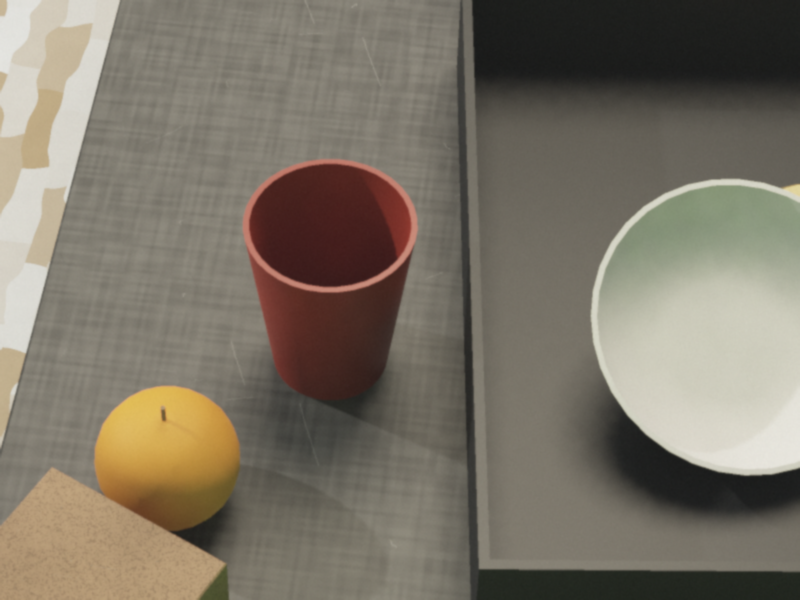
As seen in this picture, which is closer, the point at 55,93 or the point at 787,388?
the point at 787,388

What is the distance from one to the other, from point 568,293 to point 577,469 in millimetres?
117

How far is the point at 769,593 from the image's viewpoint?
1138mm

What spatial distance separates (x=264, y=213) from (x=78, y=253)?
0.15 meters

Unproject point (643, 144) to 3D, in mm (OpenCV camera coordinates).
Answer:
(141, -90, 1388)

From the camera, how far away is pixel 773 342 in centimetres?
127.1

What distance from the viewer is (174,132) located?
139.0 centimetres

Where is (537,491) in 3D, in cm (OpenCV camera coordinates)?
(7.1, 9.9, 123.5)

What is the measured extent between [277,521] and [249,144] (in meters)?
0.26

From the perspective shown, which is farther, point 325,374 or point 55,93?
point 55,93

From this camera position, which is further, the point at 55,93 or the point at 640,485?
the point at 55,93

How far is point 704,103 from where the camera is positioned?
1.41 m

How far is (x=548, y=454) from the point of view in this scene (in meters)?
1.25

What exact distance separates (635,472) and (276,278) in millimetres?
217

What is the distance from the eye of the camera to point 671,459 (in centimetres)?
124.9

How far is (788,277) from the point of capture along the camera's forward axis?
4.193ft

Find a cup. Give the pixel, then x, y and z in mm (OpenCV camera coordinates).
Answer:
(330, 248), at (-37, -27, 1274)

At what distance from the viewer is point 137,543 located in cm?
113.0
